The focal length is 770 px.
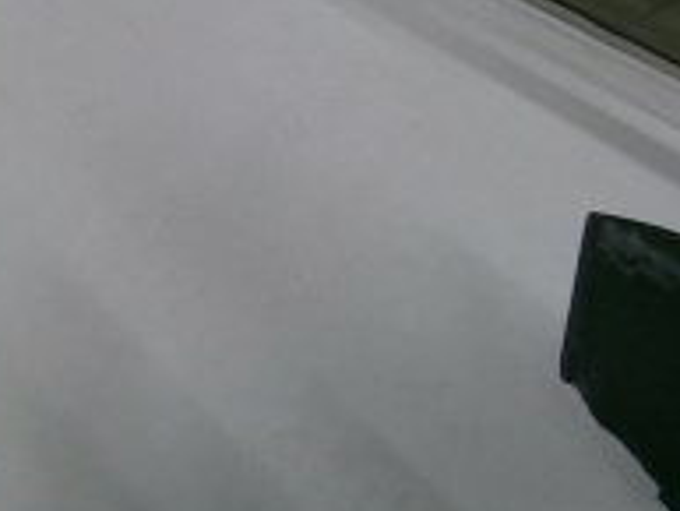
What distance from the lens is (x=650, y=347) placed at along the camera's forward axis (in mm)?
88

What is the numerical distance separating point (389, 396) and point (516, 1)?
118 mm

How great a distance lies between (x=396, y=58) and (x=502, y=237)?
5.6cm

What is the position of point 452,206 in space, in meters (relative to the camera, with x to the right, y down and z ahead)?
(0.022, -0.010, 0.165)

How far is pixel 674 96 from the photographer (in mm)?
190

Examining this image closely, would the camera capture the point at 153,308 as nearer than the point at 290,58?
Yes

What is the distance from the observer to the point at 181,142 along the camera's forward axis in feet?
0.548

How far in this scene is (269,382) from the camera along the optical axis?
0.138m

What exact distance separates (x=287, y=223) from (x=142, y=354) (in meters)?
0.040

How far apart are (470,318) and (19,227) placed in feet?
0.298

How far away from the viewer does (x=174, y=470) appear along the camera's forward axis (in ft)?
0.415

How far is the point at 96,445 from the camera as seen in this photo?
0.127 meters

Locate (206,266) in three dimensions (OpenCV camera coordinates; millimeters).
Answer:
(-27, 2, 150)

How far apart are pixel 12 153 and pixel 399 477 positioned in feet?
0.343

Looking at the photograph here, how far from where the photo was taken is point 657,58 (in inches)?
7.78

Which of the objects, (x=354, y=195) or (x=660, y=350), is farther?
(x=354, y=195)

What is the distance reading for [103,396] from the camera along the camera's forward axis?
0.132m

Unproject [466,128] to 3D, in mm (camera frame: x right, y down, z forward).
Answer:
(28, -29, 178)

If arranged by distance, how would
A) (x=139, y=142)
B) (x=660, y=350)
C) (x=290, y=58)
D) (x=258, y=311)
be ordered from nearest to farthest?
(x=660, y=350), (x=258, y=311), (x=139, y=142), (x=290, y=58)

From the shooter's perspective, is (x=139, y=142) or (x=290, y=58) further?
(x=290, y=58)

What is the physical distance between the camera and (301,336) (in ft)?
0.471

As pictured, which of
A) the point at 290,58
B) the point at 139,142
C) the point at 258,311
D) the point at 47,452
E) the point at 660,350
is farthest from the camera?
the point at 290,58

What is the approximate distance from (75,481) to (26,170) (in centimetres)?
7.0
